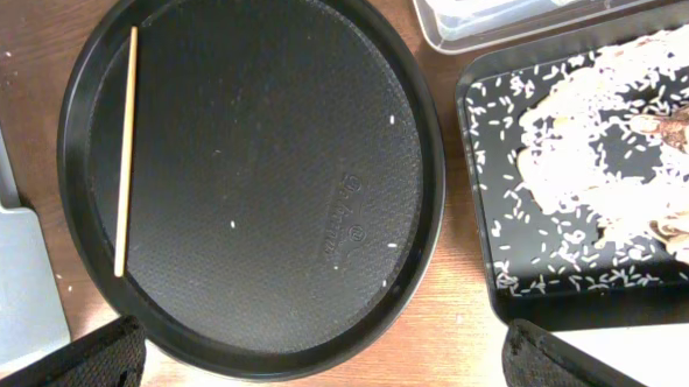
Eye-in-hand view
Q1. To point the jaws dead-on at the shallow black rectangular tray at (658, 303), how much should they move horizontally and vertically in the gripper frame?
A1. Right: 0.220 m, down: 0.094 m

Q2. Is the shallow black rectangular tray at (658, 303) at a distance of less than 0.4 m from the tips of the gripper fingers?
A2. Yes

